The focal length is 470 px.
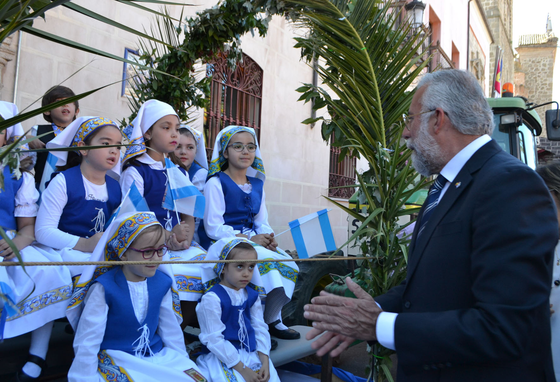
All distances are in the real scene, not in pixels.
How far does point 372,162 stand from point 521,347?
2.07 m

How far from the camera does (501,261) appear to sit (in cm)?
141

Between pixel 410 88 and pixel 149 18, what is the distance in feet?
12.3

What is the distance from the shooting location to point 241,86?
294 inches

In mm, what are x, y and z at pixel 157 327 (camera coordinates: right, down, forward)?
(-727, 811, 2793)

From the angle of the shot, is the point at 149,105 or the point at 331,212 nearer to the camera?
the point at 149,105

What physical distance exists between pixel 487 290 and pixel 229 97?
621 cm

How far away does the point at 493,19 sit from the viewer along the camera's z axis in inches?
1013

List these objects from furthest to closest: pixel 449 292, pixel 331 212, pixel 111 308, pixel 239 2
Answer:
pixel 331 212
pixel 239 2
pixel 111 308
pixel 449 292

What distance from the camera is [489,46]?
25.3m

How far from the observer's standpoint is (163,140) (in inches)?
141

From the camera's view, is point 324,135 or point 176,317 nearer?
point 176,317

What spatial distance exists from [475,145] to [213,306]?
1868mm

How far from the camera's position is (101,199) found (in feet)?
10.2

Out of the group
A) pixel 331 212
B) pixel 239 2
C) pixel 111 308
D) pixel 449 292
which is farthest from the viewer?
pixel 331 212

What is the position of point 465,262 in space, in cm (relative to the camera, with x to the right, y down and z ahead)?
(62, 24, 157)

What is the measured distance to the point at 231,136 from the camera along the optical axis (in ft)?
13.0

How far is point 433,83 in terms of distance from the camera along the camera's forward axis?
194cm

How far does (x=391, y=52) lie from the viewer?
3.46 m

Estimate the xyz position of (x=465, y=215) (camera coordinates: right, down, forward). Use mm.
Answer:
(629, 82, 1604)

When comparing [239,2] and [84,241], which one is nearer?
[84,241]

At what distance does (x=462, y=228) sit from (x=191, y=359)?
6.91ft

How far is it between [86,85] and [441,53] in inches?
218
